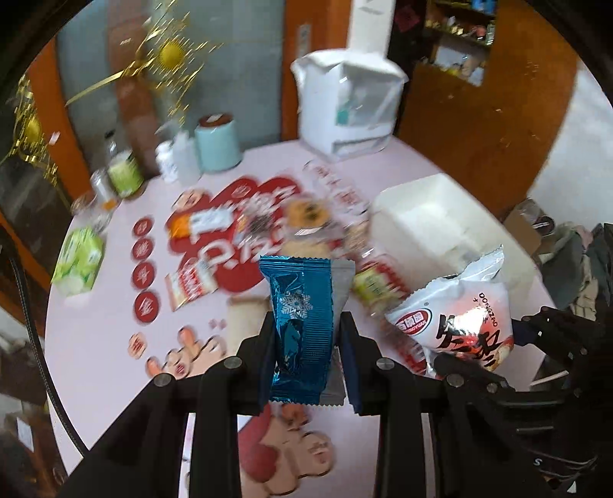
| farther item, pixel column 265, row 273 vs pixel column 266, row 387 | pixel column 265, row 273 |
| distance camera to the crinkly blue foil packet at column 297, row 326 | 10.5cm |
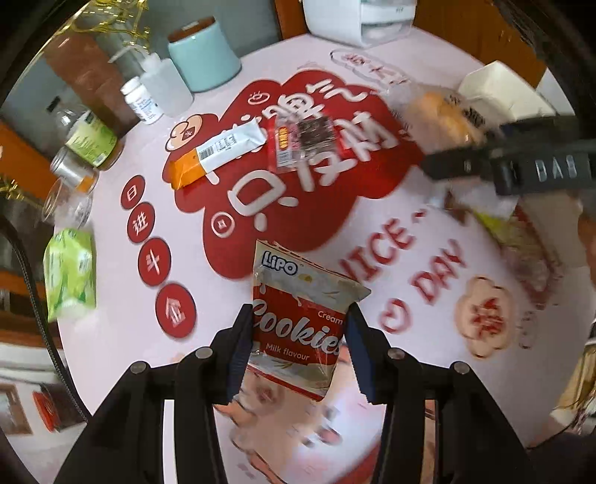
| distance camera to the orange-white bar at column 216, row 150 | 24.1cm |
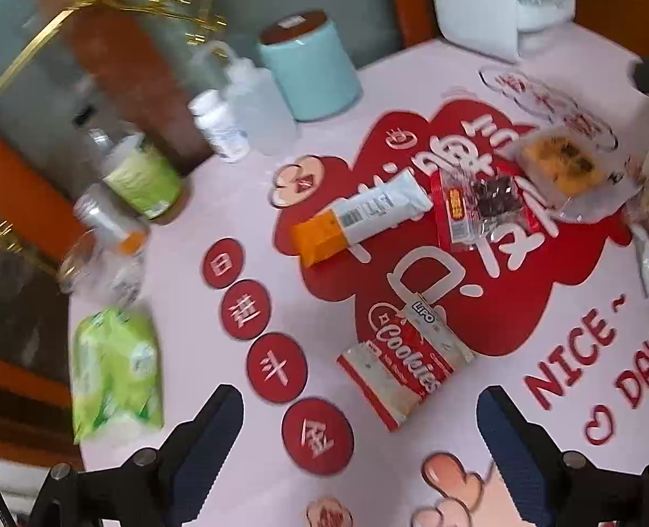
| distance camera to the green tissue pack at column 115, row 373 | 27.4cm |
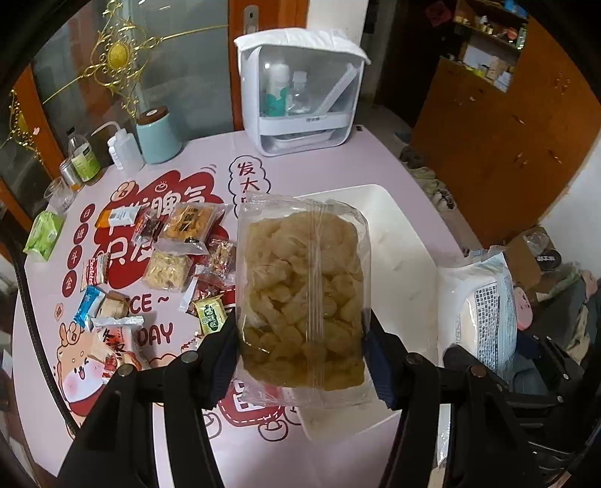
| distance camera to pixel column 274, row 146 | 49.6cm |
